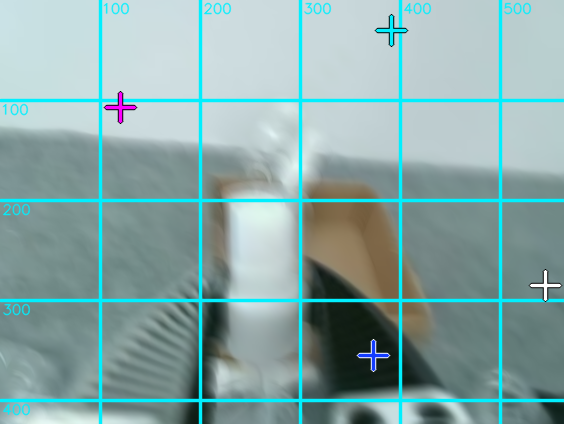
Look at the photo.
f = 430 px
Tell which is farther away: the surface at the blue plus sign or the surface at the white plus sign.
surface at the white plus sign

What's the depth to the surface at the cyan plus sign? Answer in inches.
17.0

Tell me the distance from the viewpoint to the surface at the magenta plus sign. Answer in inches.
17.6

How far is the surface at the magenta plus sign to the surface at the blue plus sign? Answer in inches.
16.7

